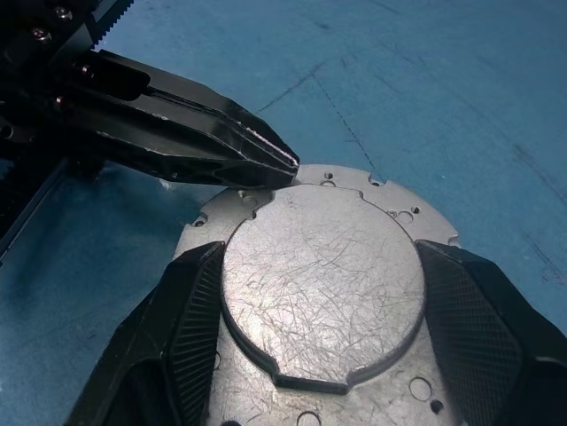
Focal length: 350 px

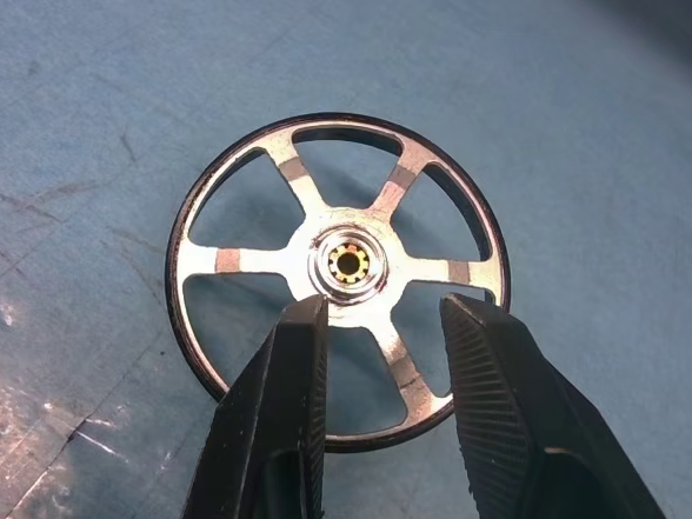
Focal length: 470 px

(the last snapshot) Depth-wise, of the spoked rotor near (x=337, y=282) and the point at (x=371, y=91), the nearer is the spoked rotor near (x=337, y=282).
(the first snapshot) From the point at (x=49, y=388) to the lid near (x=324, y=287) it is 9.3 centimeters.
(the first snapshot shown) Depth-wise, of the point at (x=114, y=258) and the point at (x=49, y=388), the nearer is the point at (x=49, y=388).
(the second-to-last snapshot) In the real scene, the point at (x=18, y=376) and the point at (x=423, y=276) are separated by 12.8 centimeters, point to point.
